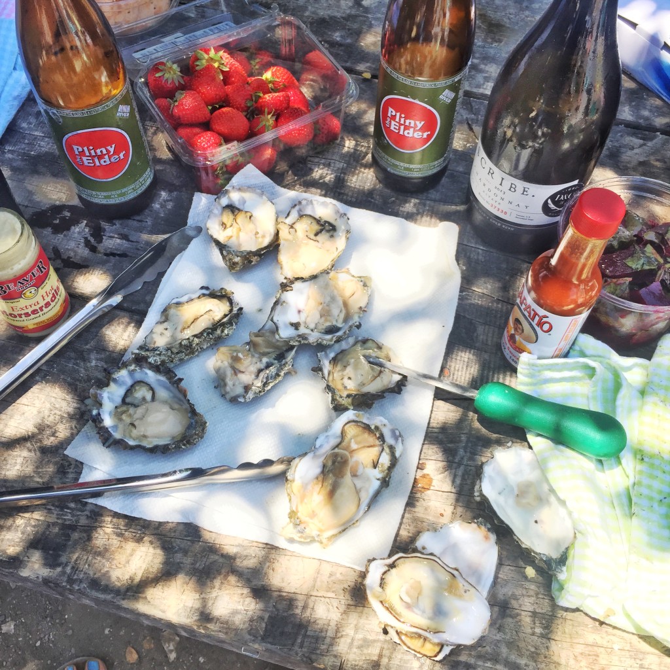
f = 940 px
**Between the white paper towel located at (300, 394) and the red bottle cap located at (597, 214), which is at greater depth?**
the white paper towel

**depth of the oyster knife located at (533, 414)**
about 63.7 cm

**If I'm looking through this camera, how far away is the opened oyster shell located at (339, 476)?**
about 63.2 cm

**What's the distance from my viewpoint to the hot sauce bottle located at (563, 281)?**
about 61.1 cm

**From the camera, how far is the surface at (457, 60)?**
about 71.6 cm

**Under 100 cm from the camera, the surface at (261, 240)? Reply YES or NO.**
YES

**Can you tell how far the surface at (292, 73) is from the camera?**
about 83.5 cm

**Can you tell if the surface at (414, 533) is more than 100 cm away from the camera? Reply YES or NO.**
NO

